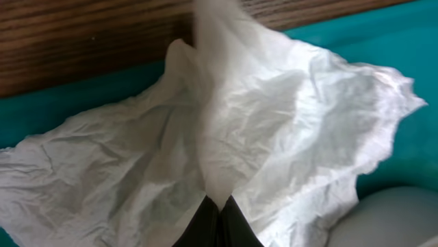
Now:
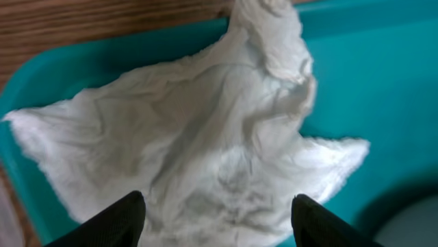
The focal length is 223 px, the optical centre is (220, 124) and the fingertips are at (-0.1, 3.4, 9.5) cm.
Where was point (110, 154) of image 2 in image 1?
[63, 194]
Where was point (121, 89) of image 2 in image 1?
[67, 133]
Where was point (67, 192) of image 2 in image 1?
[21, 237]
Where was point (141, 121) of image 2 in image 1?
[91, 160]
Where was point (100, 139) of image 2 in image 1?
[51, 181]
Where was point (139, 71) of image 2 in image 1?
[84, 114]
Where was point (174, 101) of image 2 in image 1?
[121, 140]
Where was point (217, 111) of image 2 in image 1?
[162, 148]
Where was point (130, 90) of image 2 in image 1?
[76, 132]
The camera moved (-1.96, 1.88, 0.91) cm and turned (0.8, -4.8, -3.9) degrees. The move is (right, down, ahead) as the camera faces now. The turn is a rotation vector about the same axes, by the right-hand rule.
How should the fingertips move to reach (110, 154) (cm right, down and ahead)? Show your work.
In image 1: (63, 194)
Lens distortion: small
With the camera's turn undone = (63, 194) rotated by (-0.8, 4.8, 3.9) degrees = (85, 184)
Disparity in y = 184 − 154 = 30 px
Pixels from centre = 184 − 124 = 60 px
Depth = (focal length × move down − pixels from centre × move ahead) / disparity = (223 × 1.88 − 60 × 0.91) / 30 = (419.24 − 54.6) / 30 = 364.64 / 30 = 12.2 cm
Right of the camera = (x − centre x) × depth / focal length = (110 − 220) × 12.2 / 223 = -6.0 cm
Down from the camera = (y − centre y) × depth / focal length = (154 − 124) × 12.2 / 223 = 1.6 cm
From the fingertips = (right, down, depth) − fingertips = (-6.0, 1.6, 12.2) − (-0.1, 3.4, 9.5) = (-5.9, -1.8, 2.7) cm
If I closed now, would that point be between the fingertips? no
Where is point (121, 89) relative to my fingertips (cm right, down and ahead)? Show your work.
In image 1: (67, 133)
Lens distortion: small
With the camera's turn undone = (67, 133) rotated by (-0.8, 4.8, 3.9) degrees = (93, 126)
Disparity in y = 126 − 89 = 37 px
Pixels from centre = 126 − 124 = 2 px
Depth = (focal length × move down − pixels from centre × move ahead) / disparity = (223 × 1.88 − 2 × 0.91) / 37 = (419.24 − 1.82) / 37 = 417.42 / 37 = 11.3 cm
Right of the camera = (x − centre x) × depth / focal length = (121 − 220) × 11.3 / 223 = -5.0 cm
Down from the camera = (y − centre y) × depth / focal length = (89 − 124) × 11.3 / 223 = -1.8 cm
From the fingertips = (right, down, depth) − fingertips = (-5.0, -1.8, 11.3) − (-0.1, 3.4, 9.5) = (-4.9, -5.2, 1.8) cm
If I closed now, would that point be between the fingertips? no
